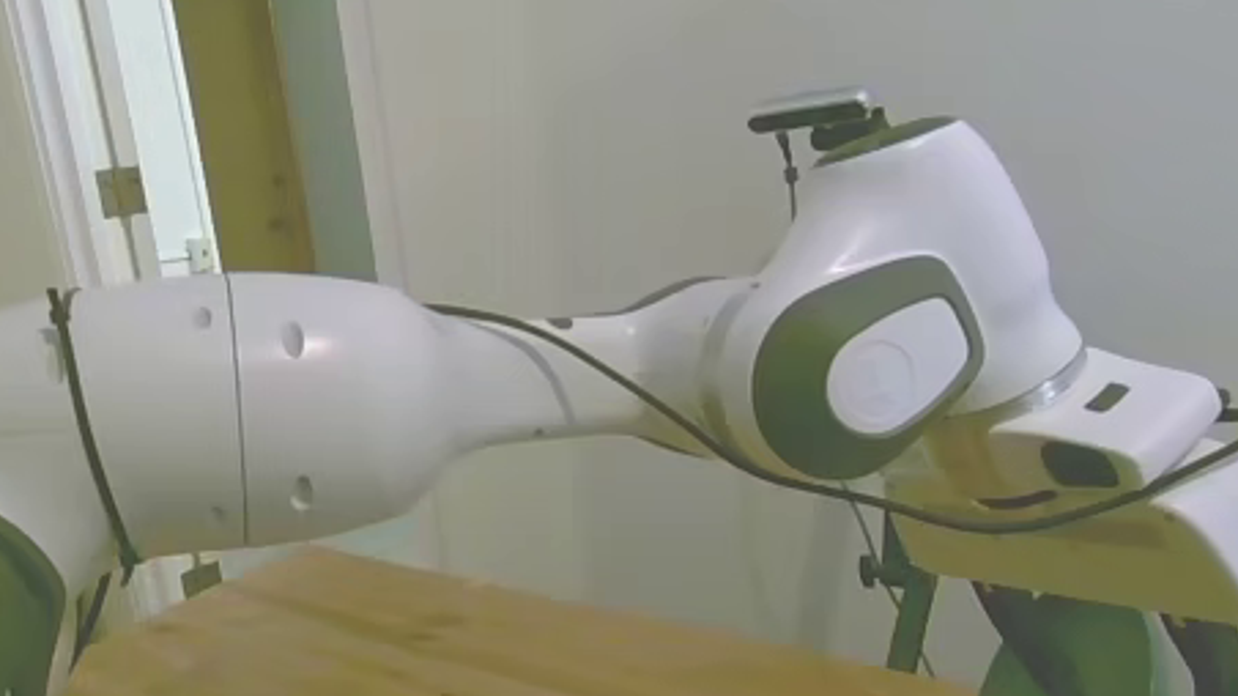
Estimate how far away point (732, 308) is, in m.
0.489
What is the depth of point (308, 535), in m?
0.413
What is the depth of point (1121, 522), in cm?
49.0
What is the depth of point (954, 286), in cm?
45.4
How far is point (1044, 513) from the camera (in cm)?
52.6
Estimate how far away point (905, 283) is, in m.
0.449
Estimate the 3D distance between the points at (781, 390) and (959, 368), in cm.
7.8
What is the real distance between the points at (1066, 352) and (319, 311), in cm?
33.7
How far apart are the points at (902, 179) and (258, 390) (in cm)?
29.0
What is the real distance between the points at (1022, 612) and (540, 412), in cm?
29.3
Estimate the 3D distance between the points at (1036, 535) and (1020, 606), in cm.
7.1
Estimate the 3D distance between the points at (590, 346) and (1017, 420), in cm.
19.9
